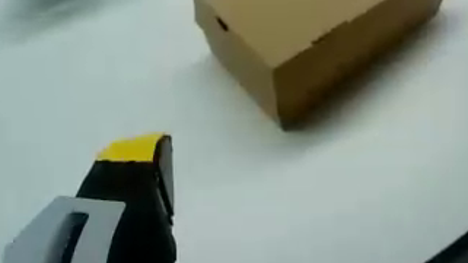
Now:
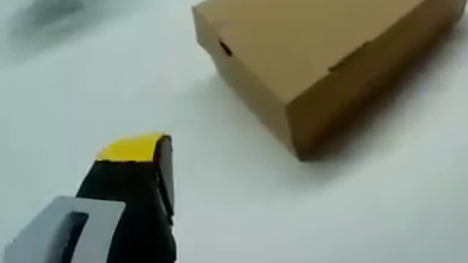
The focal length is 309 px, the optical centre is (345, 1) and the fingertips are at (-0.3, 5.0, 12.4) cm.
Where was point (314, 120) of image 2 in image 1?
[296, 92]
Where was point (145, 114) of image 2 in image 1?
[141, 91]
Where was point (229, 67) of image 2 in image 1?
[223, 44]
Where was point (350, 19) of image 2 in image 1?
[332, 4]
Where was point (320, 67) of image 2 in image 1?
[305, 40]
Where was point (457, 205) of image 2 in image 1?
[429, 174]
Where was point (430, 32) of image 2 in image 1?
[405, 24]
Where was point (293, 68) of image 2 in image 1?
[280, 40]
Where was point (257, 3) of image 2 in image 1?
out of view
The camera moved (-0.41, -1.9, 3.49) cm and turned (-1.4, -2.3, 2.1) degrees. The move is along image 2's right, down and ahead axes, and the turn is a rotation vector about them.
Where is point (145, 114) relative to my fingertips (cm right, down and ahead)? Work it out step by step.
Match in image 1: (141, 91)
Lens distortion: too large to triangulate
Depth: about 26.7 cm
Right of the camera: about -21.8 cm
Down from the camera: about 12.3 cm
From the fingertips = (right, down, depth) - fingertips = (-21.8, 12.3, 26.7) - (-0.3, 5.0, 12.4) = (-21.5, 7.3, 14.3) cm
Between the fingers? no
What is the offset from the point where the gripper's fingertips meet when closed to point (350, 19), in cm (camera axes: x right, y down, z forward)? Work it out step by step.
Match in image 1: (332, 4)
Lens distortion: small
With the camera's turn undone = (332, 4) rotated by (1.4, 2.3, -2.1) degrees = (344, -3)
Shift in y = -3 - 19 = -22 px
Pixels from centre = -3 - 1 = -4 px
Depth = (focal length * move down - pixels from centre * move ahead) / shift = (309 * (-1.9) - (-4) * 3.49) / (-22) = (-587.1 - (-13.96)) / (-22) = -573.14 / (-22) = 26.1 cm
Right of the camera = (x - centre x) * depth / focal length = (350 - 345) * 26.1 / 309 = 0.4 cm
Down from the camera = (y - centre y) * depth / focal length = (19 - 1) * 26.1 / 309 = 1.5 cm
From the fingertips = (right, down, depth) - fingertips = (0.4, 1.5, 26.1) - (-0.3, 5.0, 12.4) = (0.7, -3.5, 13.7) cm
Between the fingers? no
